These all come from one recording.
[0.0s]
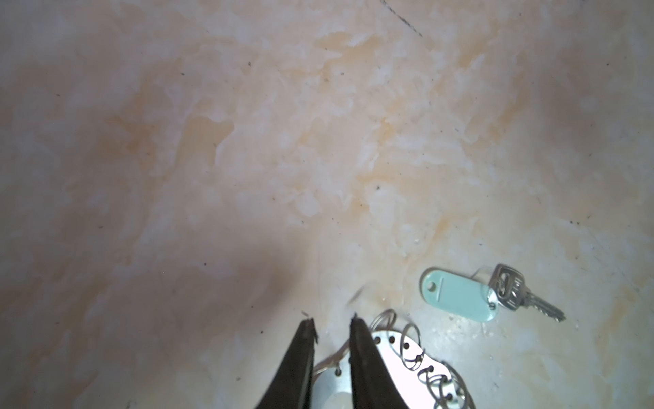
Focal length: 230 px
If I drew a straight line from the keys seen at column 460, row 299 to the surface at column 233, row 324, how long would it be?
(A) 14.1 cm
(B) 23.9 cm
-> A
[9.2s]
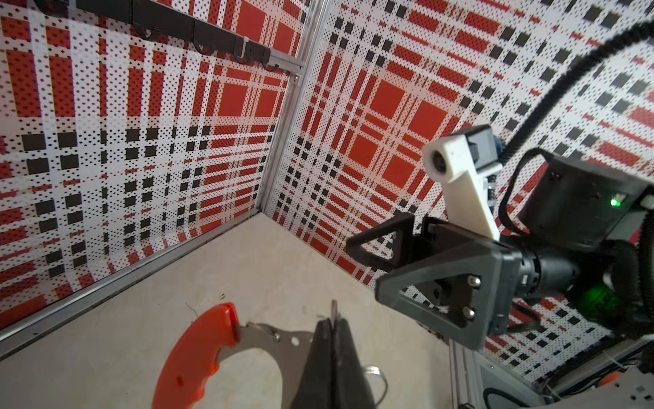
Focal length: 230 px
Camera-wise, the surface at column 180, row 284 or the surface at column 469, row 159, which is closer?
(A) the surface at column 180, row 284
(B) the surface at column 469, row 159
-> B
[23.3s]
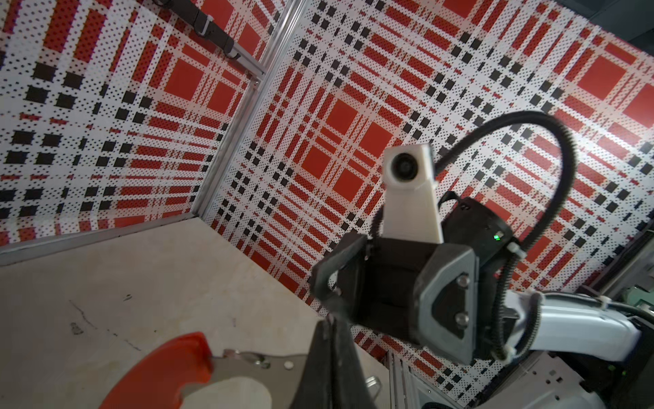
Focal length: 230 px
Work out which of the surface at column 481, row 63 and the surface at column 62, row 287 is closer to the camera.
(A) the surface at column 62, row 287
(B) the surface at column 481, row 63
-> A
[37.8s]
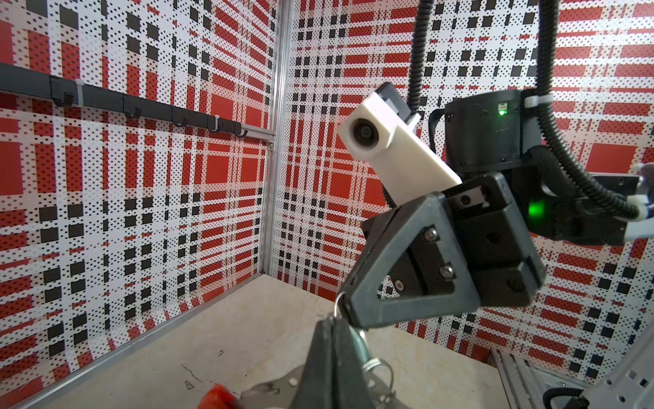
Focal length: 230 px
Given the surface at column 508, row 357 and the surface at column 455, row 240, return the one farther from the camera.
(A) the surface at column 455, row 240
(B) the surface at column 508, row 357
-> B
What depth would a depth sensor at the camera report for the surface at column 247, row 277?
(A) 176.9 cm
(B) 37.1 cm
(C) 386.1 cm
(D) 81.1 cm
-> D
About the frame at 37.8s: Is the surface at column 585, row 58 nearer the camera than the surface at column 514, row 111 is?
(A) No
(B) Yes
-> A
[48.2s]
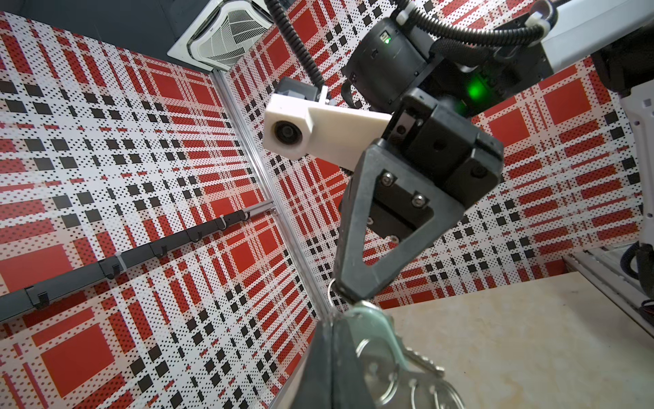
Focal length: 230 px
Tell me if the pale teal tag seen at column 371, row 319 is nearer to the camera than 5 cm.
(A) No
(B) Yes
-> A
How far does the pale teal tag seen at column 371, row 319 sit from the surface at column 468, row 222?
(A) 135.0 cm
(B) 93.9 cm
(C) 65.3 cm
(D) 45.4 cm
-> C
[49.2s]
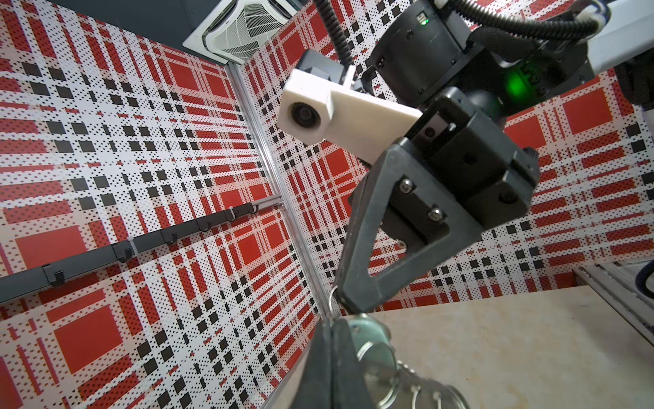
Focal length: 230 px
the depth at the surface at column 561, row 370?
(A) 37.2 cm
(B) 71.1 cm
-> A
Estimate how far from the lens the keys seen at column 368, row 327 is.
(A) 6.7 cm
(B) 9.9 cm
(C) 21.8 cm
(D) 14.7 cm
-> B
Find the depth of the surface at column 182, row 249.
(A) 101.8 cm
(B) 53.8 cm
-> B
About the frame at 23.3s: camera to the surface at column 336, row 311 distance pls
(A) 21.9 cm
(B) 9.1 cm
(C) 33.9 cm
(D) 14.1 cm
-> D
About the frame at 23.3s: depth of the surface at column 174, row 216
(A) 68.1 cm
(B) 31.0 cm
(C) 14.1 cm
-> A
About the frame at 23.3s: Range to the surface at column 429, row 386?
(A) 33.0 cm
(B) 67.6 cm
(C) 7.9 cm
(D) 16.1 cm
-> B
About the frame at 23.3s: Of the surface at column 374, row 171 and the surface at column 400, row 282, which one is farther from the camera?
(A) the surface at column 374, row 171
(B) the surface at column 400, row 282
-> A
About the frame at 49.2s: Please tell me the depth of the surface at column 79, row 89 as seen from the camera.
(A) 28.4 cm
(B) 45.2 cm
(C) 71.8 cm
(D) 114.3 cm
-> B
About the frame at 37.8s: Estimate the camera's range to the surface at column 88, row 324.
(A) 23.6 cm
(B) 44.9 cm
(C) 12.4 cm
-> B
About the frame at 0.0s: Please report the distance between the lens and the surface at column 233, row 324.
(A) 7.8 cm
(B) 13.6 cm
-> B
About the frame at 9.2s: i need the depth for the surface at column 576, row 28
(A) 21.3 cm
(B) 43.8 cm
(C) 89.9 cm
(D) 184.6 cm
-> B
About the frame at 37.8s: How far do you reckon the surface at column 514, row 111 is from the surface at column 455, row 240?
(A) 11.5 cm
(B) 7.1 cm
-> A
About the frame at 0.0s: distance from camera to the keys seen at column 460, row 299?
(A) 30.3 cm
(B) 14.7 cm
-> B
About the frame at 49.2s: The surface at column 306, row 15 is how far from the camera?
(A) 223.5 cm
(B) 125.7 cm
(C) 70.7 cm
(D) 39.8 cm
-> C
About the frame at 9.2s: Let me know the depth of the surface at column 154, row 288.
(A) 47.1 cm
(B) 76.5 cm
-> A
